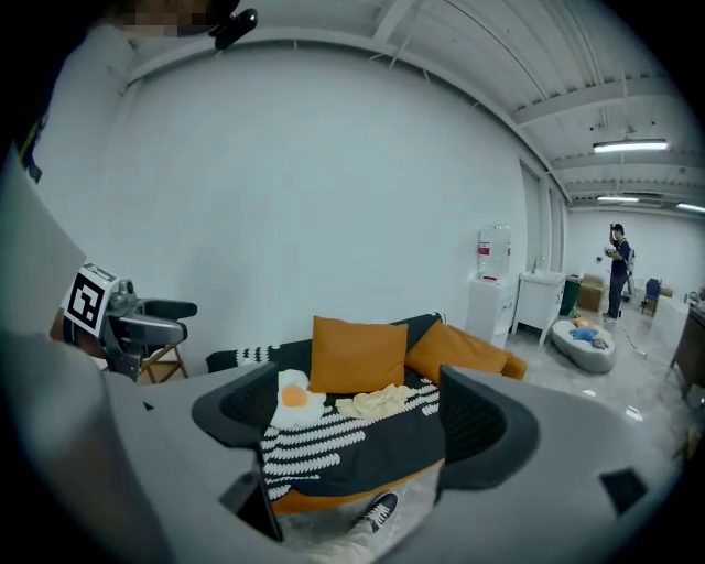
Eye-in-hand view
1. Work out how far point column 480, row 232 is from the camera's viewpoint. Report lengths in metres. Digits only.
1.266
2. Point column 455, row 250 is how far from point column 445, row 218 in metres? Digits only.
0.266
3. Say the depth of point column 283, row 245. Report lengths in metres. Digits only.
0.804
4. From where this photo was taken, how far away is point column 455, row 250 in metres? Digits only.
1.185
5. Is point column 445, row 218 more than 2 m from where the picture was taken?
No
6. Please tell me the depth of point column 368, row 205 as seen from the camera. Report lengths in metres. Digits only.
0.910
